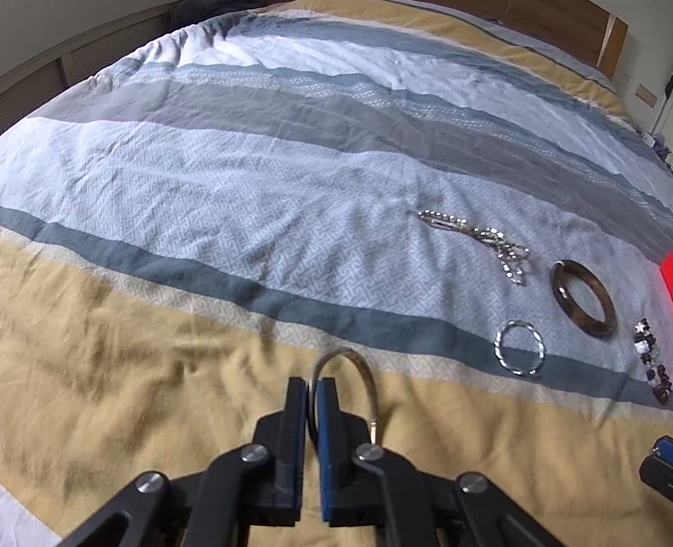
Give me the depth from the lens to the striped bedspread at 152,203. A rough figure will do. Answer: 10 inches
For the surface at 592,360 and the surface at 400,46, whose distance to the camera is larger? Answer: The surface at 400,46
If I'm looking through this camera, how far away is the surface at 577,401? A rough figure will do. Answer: 7 inches
